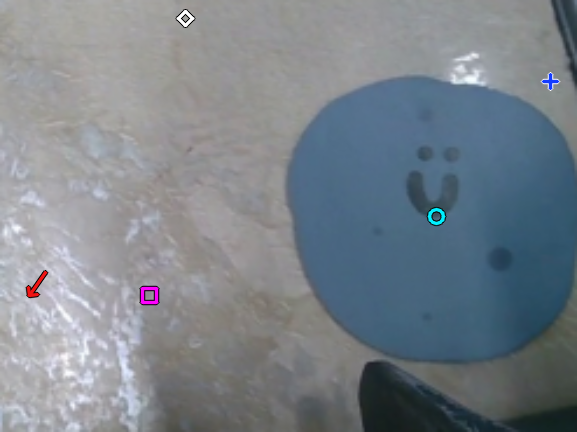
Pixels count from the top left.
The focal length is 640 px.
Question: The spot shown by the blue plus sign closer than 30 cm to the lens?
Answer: Yes.

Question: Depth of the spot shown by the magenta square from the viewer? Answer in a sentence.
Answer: Looking through the camera, the spot shown by the magenta square is about 19.9 cm away.

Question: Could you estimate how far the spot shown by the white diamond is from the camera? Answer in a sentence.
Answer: From the lens, the spot shown by the white diamond is about 20.6 cm away.

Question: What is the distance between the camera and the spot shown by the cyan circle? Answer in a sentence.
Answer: Relative to the camera, the spot shown by the cyan circle sits at a depth of 19.7 cm.

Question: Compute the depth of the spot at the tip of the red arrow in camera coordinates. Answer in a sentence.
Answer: The distance between the lens and the spot at the tip of the red arrow is 20.0 cm.

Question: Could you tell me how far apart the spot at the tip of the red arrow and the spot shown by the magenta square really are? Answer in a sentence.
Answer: The distance separating the spot at the tip of the red arrow and the spot shown by the magenta square is roughly 4.1 cm.

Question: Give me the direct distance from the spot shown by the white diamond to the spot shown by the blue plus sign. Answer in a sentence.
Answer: The real-world distance between the spot shown by the white diamond and the spot shown by the blue plus sign is approximately 11.1 cm.

